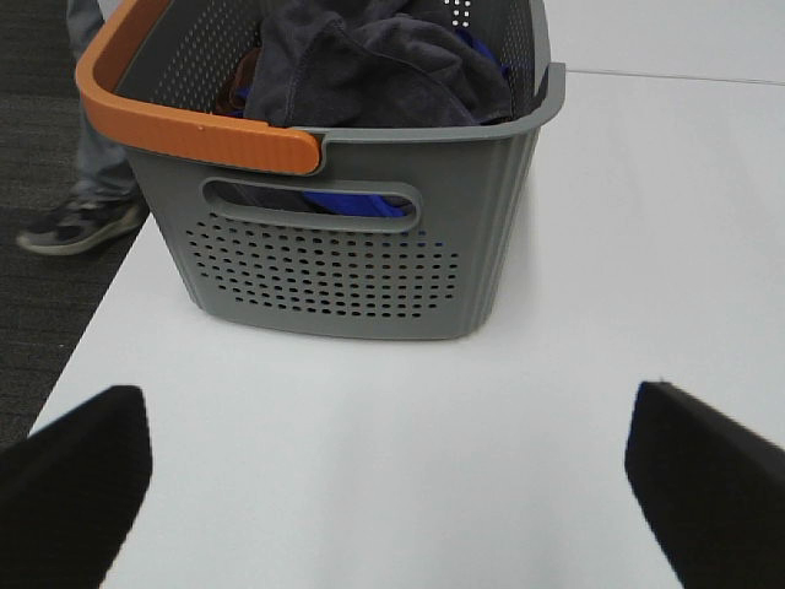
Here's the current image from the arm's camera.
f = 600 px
Depth aside, aligning with the towel located at (x=368, y=61) needs a move of 1 cm left and 6 cm up.
Straight-line range from the fingertips to the grey perforated basket located at (x=368, y=258): 25 cm.
Looking down the gripper's axis, the fingertips are behind the towel located at (x=368, y=61) by 36 cm.
